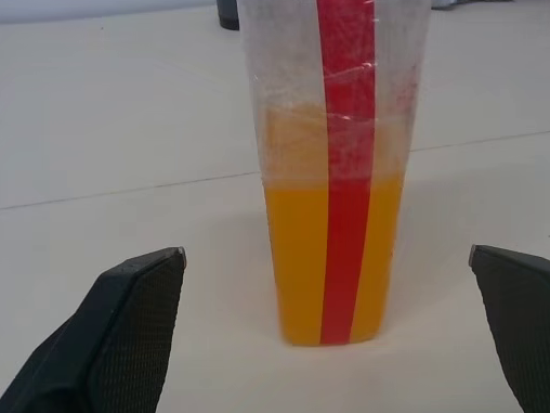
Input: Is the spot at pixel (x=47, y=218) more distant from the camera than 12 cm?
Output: Yes
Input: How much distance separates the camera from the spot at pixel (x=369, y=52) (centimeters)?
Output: The spot at pixel (x=369, y=52) sits about 10 cm away.
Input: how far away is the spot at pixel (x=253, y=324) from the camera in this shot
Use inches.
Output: 7 in, roughly.
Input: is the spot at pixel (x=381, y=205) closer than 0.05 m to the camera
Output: No
